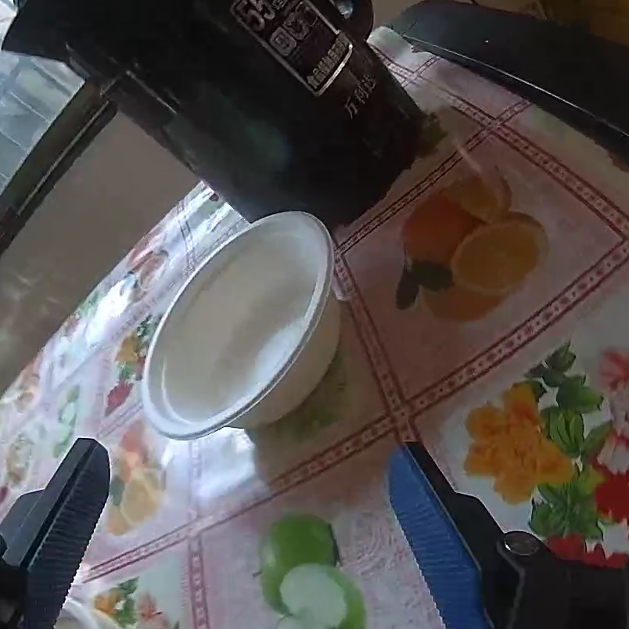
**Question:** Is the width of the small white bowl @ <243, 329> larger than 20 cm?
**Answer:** nope

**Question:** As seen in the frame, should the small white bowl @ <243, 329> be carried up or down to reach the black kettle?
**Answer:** up

